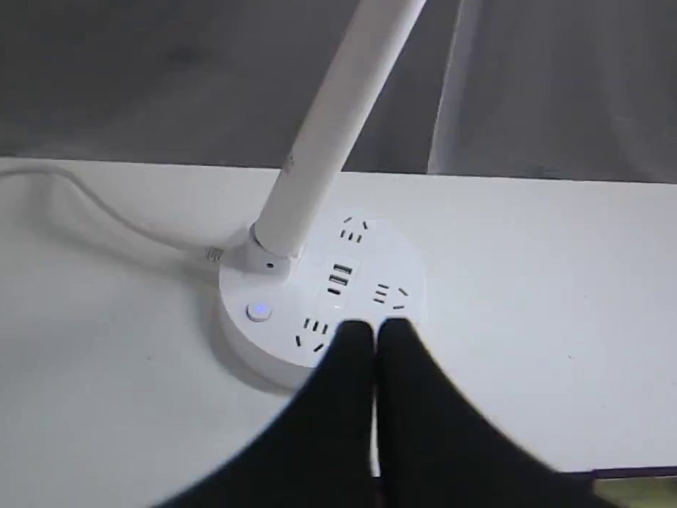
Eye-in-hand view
If the hand keeps moving straight where it points, how far until the fingertips are level with the fan seen at (340, 127)? Answer: 20.4 centimetres.
Left or right of the claw is the fan seen at (340, 127)? Answer: Left.
